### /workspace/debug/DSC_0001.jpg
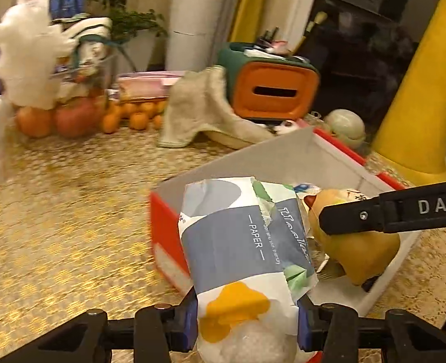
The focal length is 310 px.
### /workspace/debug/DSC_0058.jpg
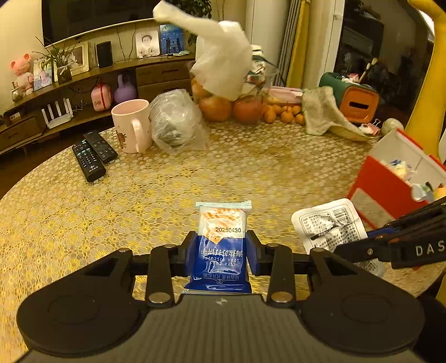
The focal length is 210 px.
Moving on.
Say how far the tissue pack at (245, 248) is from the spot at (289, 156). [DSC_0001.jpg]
33.9 cm
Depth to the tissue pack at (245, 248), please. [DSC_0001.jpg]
12.2 cm
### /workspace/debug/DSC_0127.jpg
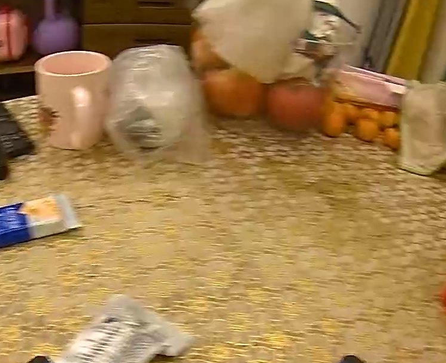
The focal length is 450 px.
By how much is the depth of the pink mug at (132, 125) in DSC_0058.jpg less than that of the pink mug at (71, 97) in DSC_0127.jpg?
8.3 cm
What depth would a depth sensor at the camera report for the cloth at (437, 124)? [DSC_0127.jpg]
64.7 cm
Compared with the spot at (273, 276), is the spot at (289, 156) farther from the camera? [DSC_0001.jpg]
yes
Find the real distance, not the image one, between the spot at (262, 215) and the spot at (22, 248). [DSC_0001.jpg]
34.0 cm
